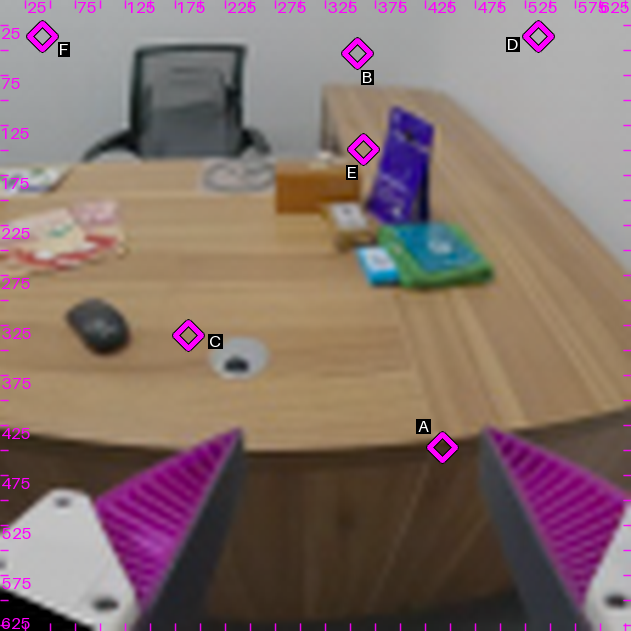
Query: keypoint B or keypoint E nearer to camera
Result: keypoint E
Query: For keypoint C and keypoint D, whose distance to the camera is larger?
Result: keypoint D
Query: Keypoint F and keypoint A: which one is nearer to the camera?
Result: keypoint A
